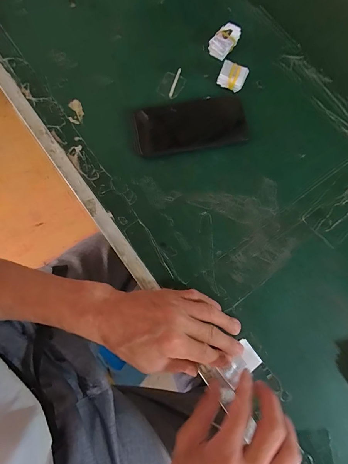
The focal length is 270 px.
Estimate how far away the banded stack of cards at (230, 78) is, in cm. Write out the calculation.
Edges: (236, 63), (226, 88)
Real size ≈ 4.1 cm
Size in pixels = √((236 - 226)² + (88 - 63)²) = 27 px
Distance from the camera = focal length × real size / size in pixels = 270 × 4.1 / 27 = 41.0 cm
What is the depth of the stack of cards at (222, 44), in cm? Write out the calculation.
Edges: (237, 25), (211, 56)
Real size ≈ 6.2 cm
Size in pixels = √((237 - 211)² + (56 - 25)²) = 40 px
Distance from the camera = focal length × real size / size in pixels = 270 × 6.2 / 40 = 41.9 cm
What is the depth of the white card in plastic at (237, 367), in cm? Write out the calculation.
Edges: (224, 377), (253, 349)
Real size ≈ 4.9 cm
Size in pixels = √((253 - 224)² + (377 - 349)²) = 40 px
Distance from the camera = focal length × real size / size in pixels = 270 × 4.9 / 40 = 33.1 cm
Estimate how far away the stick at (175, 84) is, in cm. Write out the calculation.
Edges: (180, 67), (169, 98)
Real size ≈ 4.9 cm
Size in pixels = √((180 - 169)² + (98 - 67)²) = 33 px
Distance from the camera = focal length × real size / size in pixels = 270 × 4.9 / 33 = 40.1 cm
